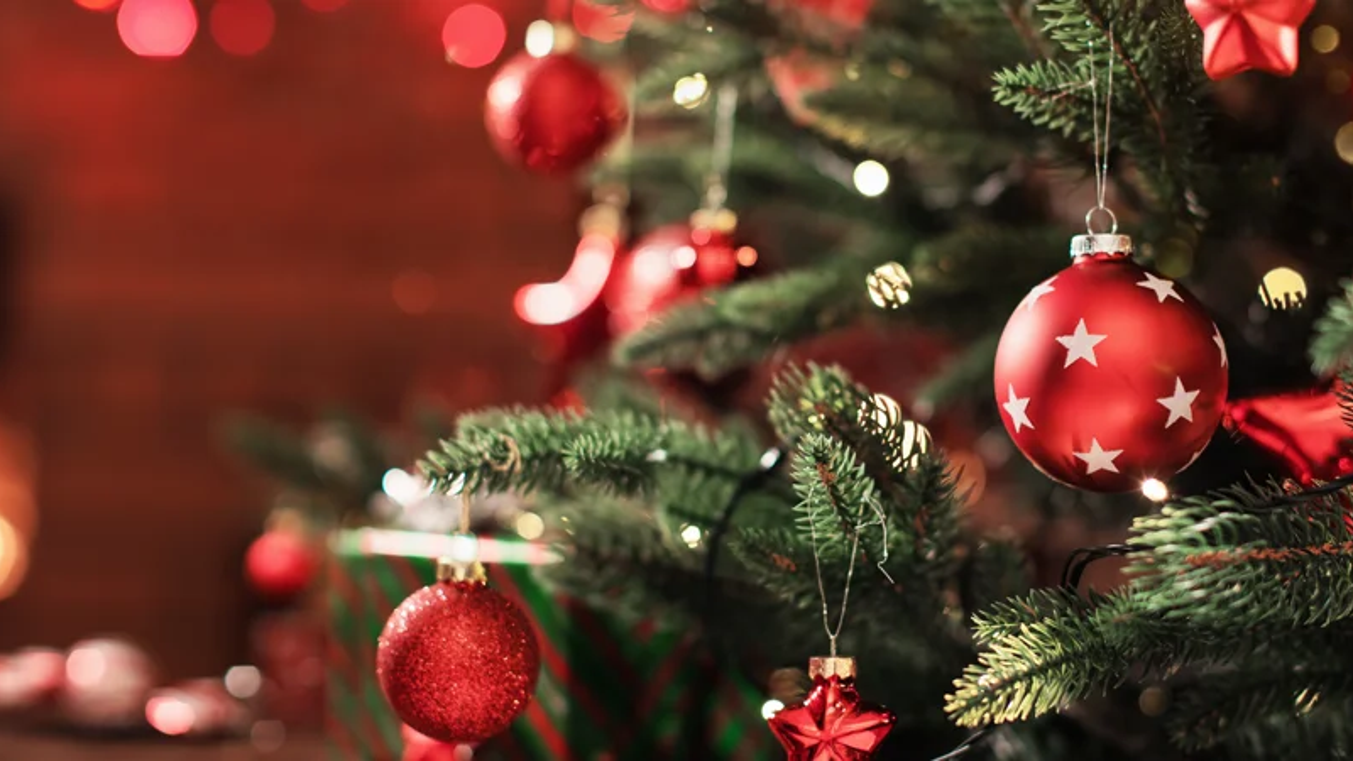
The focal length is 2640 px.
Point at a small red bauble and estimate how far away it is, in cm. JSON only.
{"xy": [1110, 371], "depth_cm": 65.7}
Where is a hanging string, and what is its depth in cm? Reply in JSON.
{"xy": [1101, 147], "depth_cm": 72.8}
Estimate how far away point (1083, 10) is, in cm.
67.7
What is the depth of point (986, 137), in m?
0.841
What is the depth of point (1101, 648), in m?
0.675
